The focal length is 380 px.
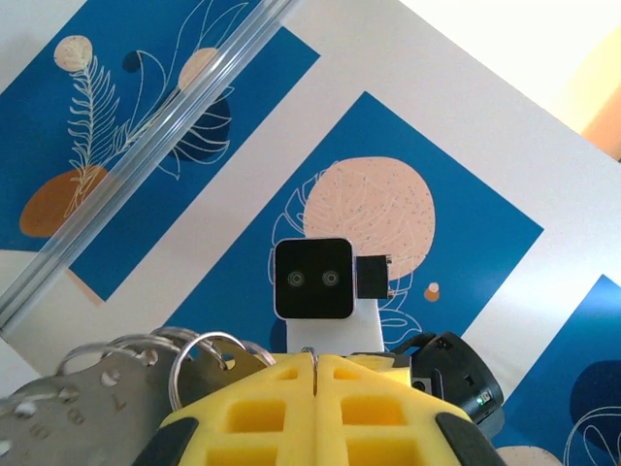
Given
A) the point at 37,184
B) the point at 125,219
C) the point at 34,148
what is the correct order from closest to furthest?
1. the point at 34,148
2. the point at 37,184
3. the point at 125,219

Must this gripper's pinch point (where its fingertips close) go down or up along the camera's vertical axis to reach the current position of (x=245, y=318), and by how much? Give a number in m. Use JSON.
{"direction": "down", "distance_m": 0.121}

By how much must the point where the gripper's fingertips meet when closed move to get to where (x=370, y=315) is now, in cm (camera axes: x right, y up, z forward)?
(2.9, -0.8, 10.3)

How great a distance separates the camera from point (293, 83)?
0.736 meters

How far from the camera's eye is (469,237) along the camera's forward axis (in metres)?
0.688

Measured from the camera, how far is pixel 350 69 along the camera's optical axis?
736 mm

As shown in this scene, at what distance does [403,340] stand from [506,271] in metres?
0.223

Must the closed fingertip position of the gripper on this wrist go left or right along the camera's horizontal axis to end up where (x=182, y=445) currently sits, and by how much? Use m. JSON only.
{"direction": "left", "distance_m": 0.021}

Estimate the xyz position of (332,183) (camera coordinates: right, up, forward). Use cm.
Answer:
(3.9, 9.0, 71.0)

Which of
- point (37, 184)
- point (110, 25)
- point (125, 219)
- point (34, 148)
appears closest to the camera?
point (110, 25)

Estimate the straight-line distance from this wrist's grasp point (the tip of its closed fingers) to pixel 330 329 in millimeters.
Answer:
106

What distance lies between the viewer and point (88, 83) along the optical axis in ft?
1.723

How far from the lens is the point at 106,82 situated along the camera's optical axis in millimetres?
547

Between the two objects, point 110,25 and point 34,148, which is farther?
point 34,148

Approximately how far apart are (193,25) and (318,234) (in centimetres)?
40.5

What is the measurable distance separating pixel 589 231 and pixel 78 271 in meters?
0.941

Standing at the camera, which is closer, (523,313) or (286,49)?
(523,313)

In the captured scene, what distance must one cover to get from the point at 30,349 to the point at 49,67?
20.26 inches

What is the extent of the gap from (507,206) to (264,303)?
1.563 feet

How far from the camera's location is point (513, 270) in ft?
2.220

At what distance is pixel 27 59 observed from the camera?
0.436 metres

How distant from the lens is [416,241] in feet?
2.266

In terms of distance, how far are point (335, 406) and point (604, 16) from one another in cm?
114.1

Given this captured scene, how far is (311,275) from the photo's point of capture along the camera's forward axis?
0.197 m

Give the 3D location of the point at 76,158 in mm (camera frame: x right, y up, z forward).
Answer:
(-373, 117, 600)

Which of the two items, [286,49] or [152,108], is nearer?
[152,108]

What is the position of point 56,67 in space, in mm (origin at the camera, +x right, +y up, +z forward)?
(-317, 206, 471)
